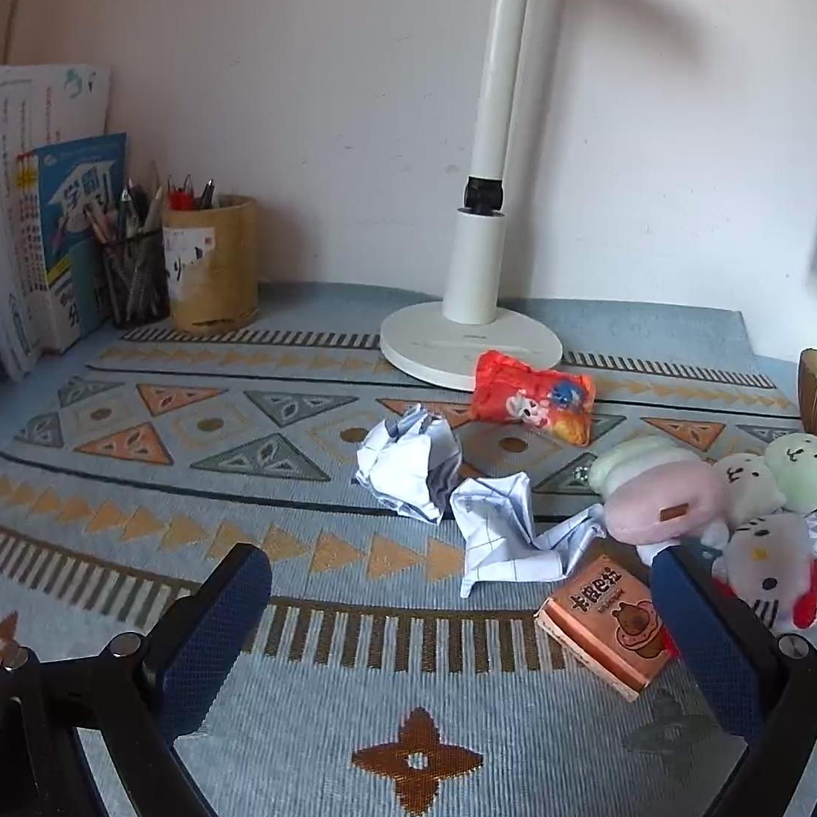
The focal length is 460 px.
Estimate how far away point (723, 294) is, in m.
0.47
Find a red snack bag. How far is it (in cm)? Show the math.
Position in the image: (531, 399)
Endpoints: (475, 382), (592, 413)
Apparent size = sqrt((592 - 475)^2 + (413 - 382)^2) = 121 px
Physical size ≈ 8.3 cm
Distance = focal length * physical size / apparent size = 460 * 8.3 / 121 = 31.6 cm
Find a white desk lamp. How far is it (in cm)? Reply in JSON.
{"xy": [473, 335], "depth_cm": 38.7}
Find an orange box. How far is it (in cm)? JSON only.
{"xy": [606, 623], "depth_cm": 16.1}
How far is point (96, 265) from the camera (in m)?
0.35
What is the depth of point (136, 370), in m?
0.32
